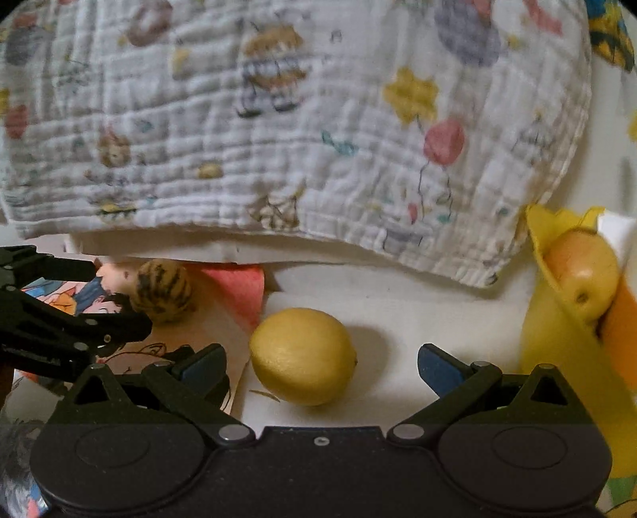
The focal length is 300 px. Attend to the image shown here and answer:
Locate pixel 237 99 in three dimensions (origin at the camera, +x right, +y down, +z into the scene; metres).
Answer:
(-0.048, -0.098, 0.143)

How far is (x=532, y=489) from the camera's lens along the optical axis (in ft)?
0.10

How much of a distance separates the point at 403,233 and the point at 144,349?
0.21 meters

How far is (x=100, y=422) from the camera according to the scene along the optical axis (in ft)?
0.16

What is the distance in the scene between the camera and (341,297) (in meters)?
0.24

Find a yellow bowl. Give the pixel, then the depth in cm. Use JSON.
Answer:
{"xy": [550, 339], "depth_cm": 12.1}

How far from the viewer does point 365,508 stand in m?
0.04

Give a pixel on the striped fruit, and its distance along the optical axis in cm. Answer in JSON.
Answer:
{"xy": [163, 290], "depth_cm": 19.6}

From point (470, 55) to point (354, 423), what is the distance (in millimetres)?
214

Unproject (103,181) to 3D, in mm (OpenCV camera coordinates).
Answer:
(-161, -68, 167)

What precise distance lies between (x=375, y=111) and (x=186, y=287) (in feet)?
0.59

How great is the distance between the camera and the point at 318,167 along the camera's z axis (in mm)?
161

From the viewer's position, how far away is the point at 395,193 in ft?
0.53

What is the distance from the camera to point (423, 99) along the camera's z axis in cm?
12.7

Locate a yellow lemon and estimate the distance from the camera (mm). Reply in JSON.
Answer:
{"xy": [303, 356], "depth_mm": 149}

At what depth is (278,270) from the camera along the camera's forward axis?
24.3 centimetres

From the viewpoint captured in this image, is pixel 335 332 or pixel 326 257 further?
pixel 326 257

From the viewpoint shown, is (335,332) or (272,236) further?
(272,236)

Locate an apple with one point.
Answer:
(583, 275)

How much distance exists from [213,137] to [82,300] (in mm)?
227

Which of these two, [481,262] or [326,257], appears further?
[326,257]
